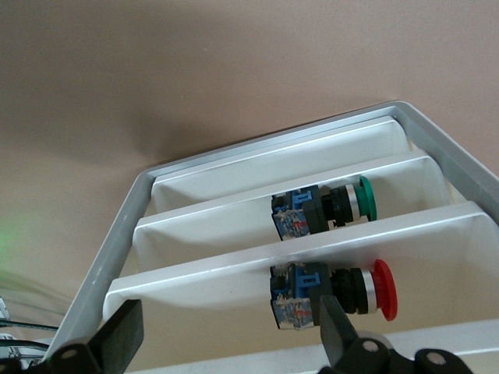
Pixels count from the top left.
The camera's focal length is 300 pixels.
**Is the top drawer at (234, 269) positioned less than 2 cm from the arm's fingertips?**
no

